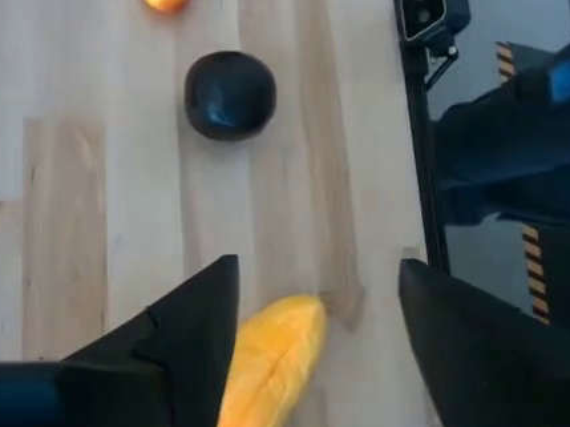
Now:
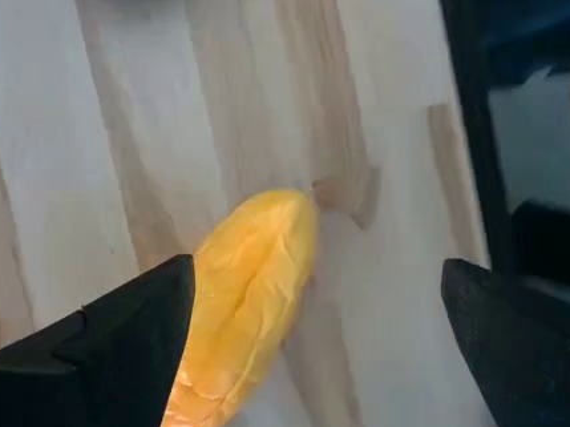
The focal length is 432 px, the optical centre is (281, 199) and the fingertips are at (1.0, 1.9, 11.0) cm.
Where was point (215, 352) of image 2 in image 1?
[250, 408]
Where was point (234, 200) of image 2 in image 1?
[264, 298]
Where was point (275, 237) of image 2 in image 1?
[300, 328]
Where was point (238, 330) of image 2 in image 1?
[268, 394]
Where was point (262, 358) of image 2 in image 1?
[281, 419]
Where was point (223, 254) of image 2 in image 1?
[261, 336]
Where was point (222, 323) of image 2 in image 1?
[258, 387]
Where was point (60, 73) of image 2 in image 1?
[159, 192]
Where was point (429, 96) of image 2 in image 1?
[405, 240]
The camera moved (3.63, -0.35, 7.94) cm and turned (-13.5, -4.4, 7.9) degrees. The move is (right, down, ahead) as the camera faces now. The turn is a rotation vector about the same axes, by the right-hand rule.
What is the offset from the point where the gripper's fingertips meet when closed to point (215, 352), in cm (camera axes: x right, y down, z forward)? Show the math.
Match in image 1: (250, 408)
Lens distortion: small
Without the rotation = (250, 408) rotated by (13.5, 4.4, -7.9) degrees = (304, 293)
Disparity in x = 304 - 215 = 89 px
Pixels from centre = 304 - 281 = 23 px
Depth = (focal length * move right - pixels from centre * move ahead) / disparity = (432 * 3.63 - 23 * 7.94) / 89 = (1568.16 - 182.62) / 89 = 1385.54 / 89 = 15.6 cm
Right of the camera = (x - centre x) * depth / focal length = (215 - 281) * 15.6 / 432 = -2.4 cm
Down from the camera = (y - centre y) * depth / focal length = (352 - 199) * 15.6 / 432 = 5.5 cm
Offset = (right, down, depth) - fingertips = (-2.4, 5.5, 15.6) - (1.0, 1.9, 11.0) = (-3.4, 3.6, 4.6) cm
Between the fingers? no
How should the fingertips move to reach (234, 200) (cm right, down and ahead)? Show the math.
Match in image 1: (264, 298)
Lens distortion: small
Without the rotation = (264, 298) rotated by (13.5, 4.4, -7.9) degrees = (304, 194)
Disparity in x = 304 - 234 = 70 px
Pixels from centre = 304 - 281 = 23 px
Depth = (focal length * move right - pixels from centre * move ahead) / disparity = (432 * 3.63 - 23 * 7.94) / 70 = (1568.16 - 182.62) / 70 = 1385.54 / 70 = 19.8 cm
Right of the camera = (x - centre x) * depth / focal length = (234 - 281) * 19.8 / 432 = -2.2 cm
Down from the camera = (y - centre y) * depth / focal length = (200 - 199) * 19.8 / 432 = 0.0 cm
Offset = (right, down, depth) - fingertips = (-2.2, 0.0, 19.8) - (1.0, 1.9, 11.0) = (-3.2, -1.9, 8.8) cm
Between the fingers? no
